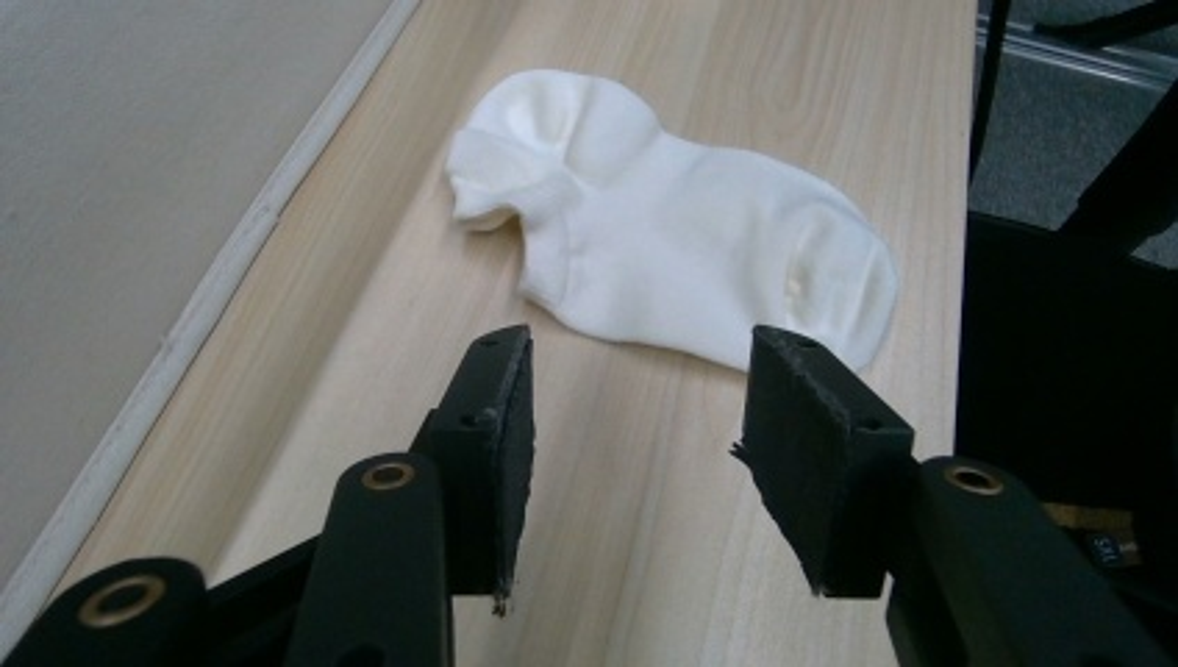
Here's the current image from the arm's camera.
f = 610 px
In the real world, the longest dimension of the sock is about 0.153 meters.
